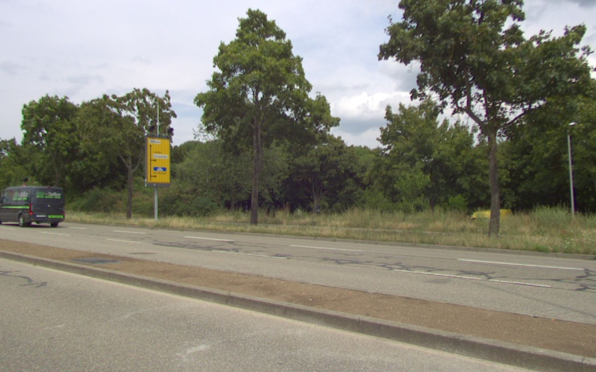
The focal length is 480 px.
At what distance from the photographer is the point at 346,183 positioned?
4672 cm

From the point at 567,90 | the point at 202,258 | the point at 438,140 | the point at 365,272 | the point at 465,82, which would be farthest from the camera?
the point at 438,140

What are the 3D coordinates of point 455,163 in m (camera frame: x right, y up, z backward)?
(12.17, 1.68, -37.84)

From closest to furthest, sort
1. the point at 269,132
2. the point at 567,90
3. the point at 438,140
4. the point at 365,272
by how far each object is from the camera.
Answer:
the point at 365,272, the point at 567,90, the point at 269,132, the point at 438,140

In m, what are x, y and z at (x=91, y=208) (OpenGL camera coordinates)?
(-20.94, -2.23, -47.69)

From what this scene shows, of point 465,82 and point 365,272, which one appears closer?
point 365,272

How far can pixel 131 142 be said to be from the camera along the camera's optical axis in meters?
31.0

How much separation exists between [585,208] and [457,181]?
9.65 meters

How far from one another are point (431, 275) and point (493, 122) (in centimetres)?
969

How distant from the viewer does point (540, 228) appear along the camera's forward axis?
2226cm

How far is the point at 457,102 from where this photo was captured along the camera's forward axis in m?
18.0

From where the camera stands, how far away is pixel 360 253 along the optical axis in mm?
16132

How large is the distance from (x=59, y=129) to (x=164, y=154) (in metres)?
14.2

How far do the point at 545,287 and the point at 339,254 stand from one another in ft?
23.6

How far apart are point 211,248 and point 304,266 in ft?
19.8

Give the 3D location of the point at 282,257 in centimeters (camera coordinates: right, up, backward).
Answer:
(-48, -204, -1395)

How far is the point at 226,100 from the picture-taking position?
22.1m

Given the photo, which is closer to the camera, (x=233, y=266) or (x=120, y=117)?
(x=233, y=266)

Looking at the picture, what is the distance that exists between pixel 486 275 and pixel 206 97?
17196mm

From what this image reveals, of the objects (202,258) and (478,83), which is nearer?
(202,258)

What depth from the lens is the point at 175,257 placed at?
1344 centimetres

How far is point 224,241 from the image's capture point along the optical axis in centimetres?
2200

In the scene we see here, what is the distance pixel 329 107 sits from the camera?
86.2 feet
